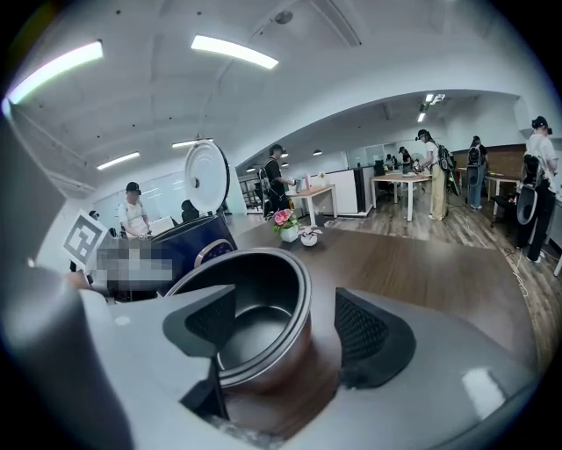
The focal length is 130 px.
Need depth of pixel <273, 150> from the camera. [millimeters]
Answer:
2043 mm.
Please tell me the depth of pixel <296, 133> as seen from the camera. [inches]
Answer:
109.6 in.
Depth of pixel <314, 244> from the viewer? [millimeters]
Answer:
497 mm.
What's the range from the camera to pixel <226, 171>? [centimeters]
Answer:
36.8 cm.
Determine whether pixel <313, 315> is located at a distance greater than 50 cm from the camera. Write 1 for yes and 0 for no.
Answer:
0
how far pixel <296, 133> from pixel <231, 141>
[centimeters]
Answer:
286.1 cm.
